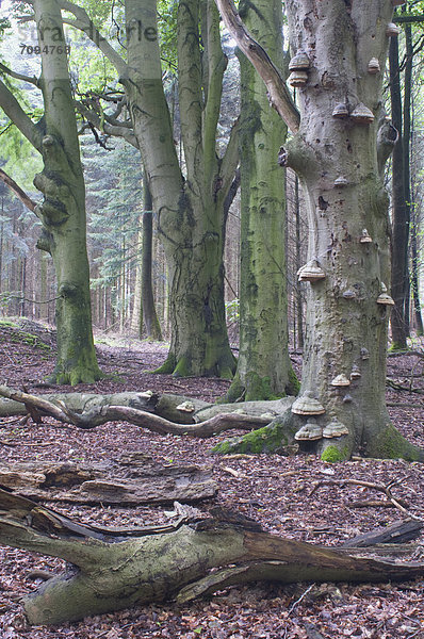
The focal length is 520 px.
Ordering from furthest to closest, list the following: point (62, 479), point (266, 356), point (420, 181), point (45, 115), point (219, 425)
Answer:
point (420, 181), point (45, 115), point (266, 356), point (219, 425), point (62, 479)

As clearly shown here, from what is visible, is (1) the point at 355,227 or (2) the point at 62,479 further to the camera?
(1) the point at 355,227

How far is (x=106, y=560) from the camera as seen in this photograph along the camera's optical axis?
2051mm

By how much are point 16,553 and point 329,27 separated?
421 cm

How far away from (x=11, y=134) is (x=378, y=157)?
10.5 m

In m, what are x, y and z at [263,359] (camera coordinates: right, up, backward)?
(0.63, -0.49, -6.43)

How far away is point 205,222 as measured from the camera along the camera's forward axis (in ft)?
31.0

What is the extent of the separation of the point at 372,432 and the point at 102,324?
116 feet

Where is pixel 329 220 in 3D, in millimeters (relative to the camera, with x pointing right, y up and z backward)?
(923, 772, -4105)

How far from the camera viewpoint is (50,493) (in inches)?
117

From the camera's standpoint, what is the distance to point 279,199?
6707 mm

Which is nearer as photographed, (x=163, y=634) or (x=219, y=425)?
(x=163, y=634)

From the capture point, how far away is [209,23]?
9703 millimetres

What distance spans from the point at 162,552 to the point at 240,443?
2.31 metres

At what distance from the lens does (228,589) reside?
85.9 inches

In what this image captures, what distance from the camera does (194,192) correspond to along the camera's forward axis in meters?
9.38

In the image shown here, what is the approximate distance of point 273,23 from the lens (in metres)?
6.88

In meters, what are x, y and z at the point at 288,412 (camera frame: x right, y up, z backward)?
(0.63, -0.77, -4.30)

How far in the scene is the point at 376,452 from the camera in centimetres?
408

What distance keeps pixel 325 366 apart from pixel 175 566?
2376 mm

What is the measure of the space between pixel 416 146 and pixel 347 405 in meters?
22.6

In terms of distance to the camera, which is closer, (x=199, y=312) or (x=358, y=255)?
(x=358, y=255)

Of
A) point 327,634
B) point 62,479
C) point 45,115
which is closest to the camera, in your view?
point 327,634
